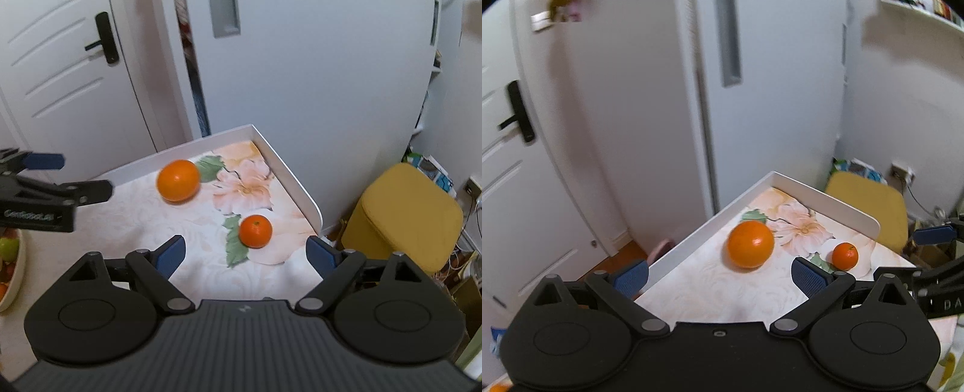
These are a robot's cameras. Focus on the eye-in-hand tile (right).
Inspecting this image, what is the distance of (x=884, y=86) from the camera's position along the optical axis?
83.4 centimetres

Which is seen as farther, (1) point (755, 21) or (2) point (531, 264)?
(2) point (531, 264)

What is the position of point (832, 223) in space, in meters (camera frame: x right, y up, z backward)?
(0.175, -0.023, -0.320)

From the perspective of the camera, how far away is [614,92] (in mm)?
425

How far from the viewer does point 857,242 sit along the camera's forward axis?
11.27 inches

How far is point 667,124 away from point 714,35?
16.3cm

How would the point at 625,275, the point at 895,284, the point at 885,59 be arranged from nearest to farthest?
the point at 895,284 < the point at 625,275 < the point at 885,59

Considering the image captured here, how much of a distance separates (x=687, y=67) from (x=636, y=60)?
0.434 feet

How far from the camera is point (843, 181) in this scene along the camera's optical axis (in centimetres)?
92.3

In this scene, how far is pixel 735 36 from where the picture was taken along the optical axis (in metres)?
0.28

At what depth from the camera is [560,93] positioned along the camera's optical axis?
26.23 inches

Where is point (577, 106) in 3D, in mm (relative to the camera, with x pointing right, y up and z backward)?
(-613, 439, -751)

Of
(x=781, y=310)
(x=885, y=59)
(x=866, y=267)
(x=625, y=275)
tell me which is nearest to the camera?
(x=625, y=275)

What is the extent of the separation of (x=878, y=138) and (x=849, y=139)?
19.9 cm

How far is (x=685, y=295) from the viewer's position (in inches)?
10.20

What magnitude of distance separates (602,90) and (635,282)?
0.56m

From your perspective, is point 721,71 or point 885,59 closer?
point 721,71

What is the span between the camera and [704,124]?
330 millimetres

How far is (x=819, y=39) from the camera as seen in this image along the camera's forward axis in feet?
1.60

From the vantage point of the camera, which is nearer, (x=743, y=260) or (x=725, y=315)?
(x=725, y=315)

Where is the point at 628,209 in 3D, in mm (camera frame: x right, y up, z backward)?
(-411, 0, -956)

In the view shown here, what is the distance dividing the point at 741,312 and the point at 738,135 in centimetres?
29.3

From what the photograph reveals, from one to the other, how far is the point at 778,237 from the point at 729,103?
22.4cm
